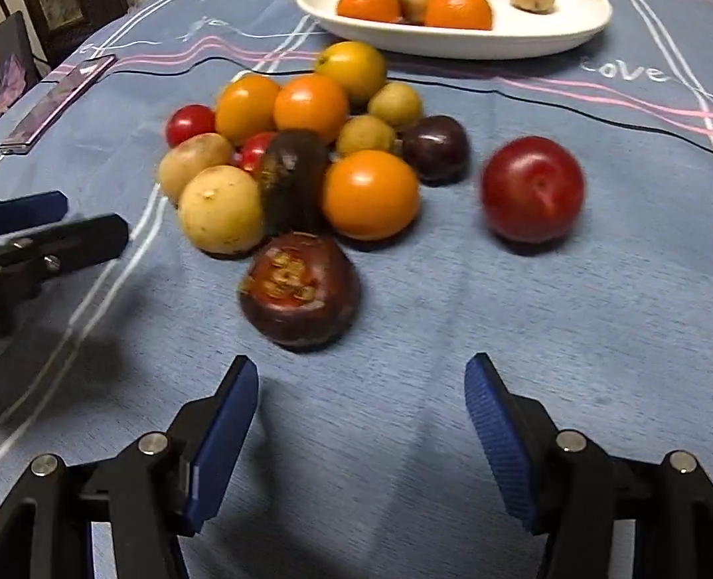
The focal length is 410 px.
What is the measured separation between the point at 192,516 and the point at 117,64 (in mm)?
444

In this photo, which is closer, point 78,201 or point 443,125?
point 443,125

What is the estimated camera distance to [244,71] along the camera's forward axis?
0.249 metres

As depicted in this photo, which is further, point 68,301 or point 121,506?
point 68,301

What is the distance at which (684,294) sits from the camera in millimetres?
124

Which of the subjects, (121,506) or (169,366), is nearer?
(121,506)

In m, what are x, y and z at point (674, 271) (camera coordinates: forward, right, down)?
(0.130, 0.130, -0.004)

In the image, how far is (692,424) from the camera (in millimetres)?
99

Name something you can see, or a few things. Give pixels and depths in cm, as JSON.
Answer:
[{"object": "mangosteen", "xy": [301, 297], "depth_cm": 12.9}]

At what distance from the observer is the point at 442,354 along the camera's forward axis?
0.131 meters

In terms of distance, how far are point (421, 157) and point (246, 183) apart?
74mm

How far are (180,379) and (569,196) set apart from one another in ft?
0.509

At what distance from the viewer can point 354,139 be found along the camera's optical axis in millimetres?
171

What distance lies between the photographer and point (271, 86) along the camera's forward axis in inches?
7.66

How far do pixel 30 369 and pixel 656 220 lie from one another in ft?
0.991

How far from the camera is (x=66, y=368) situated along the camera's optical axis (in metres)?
0.149

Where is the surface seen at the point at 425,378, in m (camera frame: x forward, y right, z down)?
(0.128, 0.022, 0.029)

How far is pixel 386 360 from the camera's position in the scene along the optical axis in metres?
0.134
